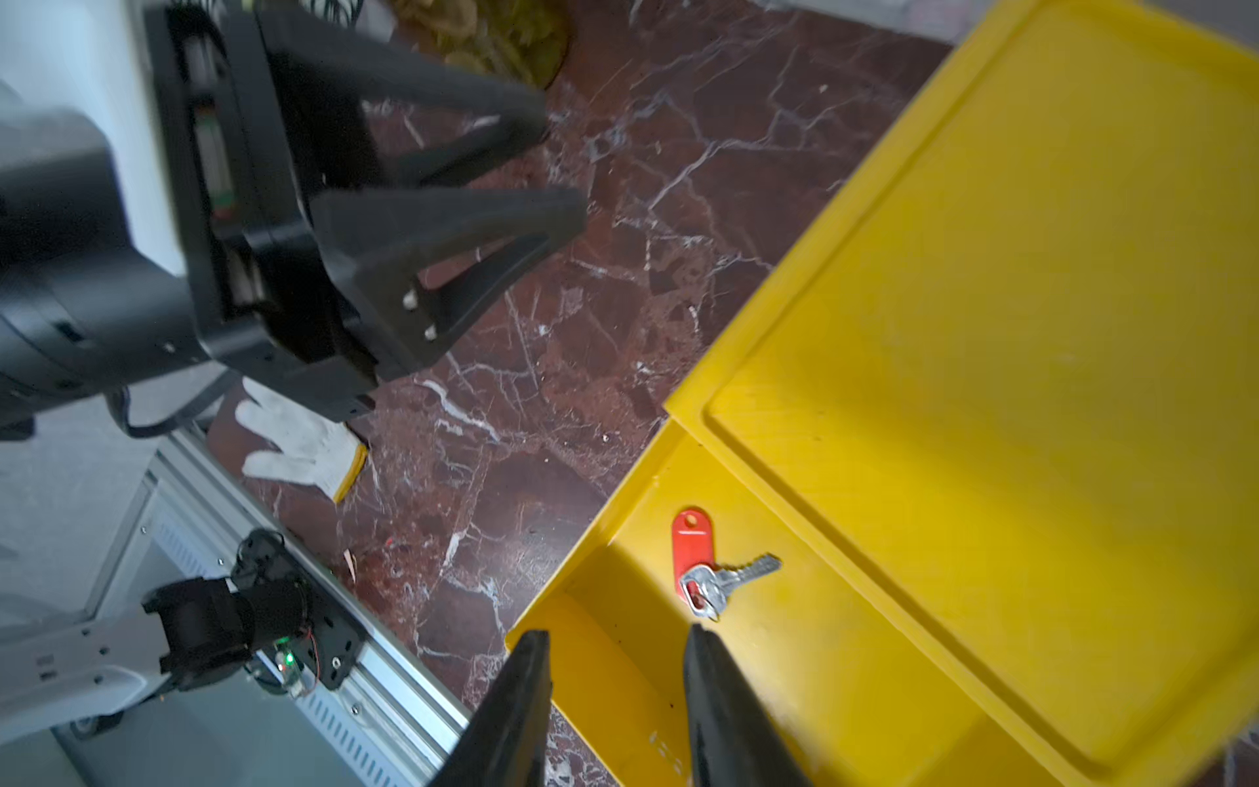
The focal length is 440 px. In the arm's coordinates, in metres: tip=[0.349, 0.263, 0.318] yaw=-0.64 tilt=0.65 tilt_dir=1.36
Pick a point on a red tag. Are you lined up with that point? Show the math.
Red tag: pixel (692, 526)
Spot straight below the gripper: (703, 532)
Error right in the picture ≈ -0.006 m
Error up in the picture ≈ 0.003 m
Picture right, in the arm's axes = (cos(yaw), sin(yaw)) = (cos(-0.64), sin(-0.64)) = (0.802, -0.597)
Picture up, in the arm's axes = (-sin(yaw), cos(yaw)) = (0.597, 0.802)
Move = error right · picture right + error up · picture up = -0.006 · (0.802, -0.597) + 0.003 · (0.597, 0.802) = (-0.003, 0.006) m
Goal = tip + move = (0.349, 0.263) + (-0.003, 0.006) = (0.346, 0.269) m
Length of the move = √((-0.003)² + 0.006²) = 0.007 m
Lined up (within 0.02 m)? 0.007 < 0.02, so yes
